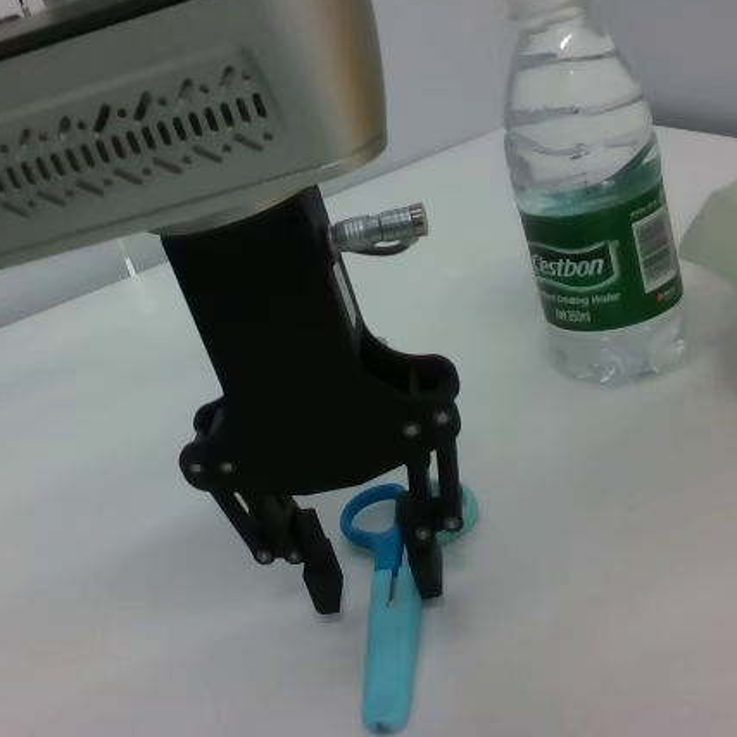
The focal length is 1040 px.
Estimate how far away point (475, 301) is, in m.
0.579
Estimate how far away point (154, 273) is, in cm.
81.1
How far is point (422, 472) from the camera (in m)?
0.311
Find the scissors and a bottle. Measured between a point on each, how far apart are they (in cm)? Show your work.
Scissors: pixel (396, 660), depth ≈ 33.3 cm
Bottle: pixel (591, 202), depth ≈ 41.5 cm
Gap across the image ≈ 17.6 cm
Depth gap = 41.5 - 33.3 = 8.2 cm
Distance = sqrt(gap across the image^2 + depth gap^2) = sqrt(17.6^2 + 8.2^2) = 19.4 cm
